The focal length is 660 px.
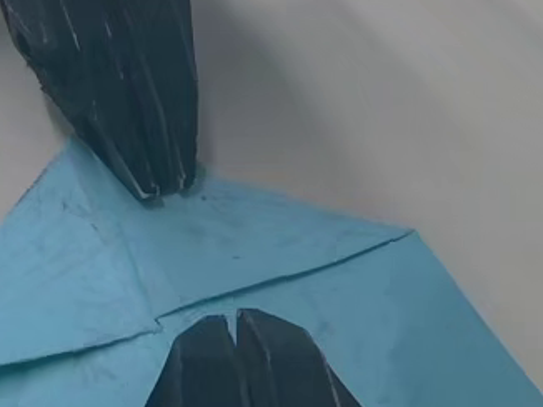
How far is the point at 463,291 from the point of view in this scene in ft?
0.389

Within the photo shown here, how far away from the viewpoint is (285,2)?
7.14 inches

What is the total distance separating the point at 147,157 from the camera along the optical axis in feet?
0.392

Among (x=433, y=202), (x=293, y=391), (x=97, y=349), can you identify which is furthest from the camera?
(x=433, y=202)

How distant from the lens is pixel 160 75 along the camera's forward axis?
11.8 cm

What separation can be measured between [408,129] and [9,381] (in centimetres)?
10.0

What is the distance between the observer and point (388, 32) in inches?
6.99

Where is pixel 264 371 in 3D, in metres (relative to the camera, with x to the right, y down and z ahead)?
(-0.001, 0.019, 0.073)

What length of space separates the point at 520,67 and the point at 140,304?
0.389 ft

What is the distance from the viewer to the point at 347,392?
0.241 ft

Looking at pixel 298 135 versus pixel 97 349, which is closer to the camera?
pixel 97 349

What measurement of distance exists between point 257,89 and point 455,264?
60mm

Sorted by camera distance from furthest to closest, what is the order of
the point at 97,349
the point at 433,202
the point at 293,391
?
the point at 433,202, the point at 97,349, the point at 293,391

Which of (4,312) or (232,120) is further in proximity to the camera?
(232,120)

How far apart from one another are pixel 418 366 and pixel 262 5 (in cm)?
11.0

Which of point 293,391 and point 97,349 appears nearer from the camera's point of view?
point 293,391

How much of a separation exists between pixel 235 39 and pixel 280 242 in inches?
2.71

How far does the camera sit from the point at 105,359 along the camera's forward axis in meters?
0.097

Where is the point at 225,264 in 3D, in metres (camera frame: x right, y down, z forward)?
(-0.008, 0.011, 0.112)

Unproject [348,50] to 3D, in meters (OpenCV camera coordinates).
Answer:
(0.018, -0.037, 0.169)

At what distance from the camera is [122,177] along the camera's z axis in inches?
4.73

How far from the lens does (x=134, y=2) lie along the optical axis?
0.117 m

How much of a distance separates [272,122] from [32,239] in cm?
5.9
